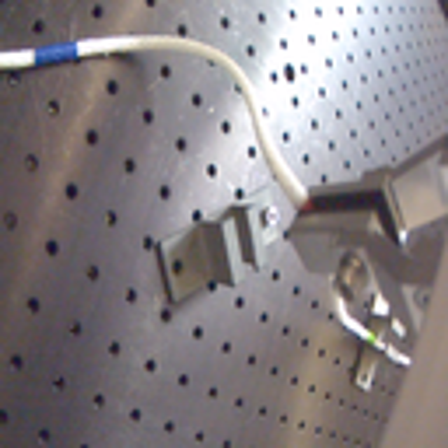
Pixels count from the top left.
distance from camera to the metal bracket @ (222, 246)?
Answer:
~21.2 centimetres
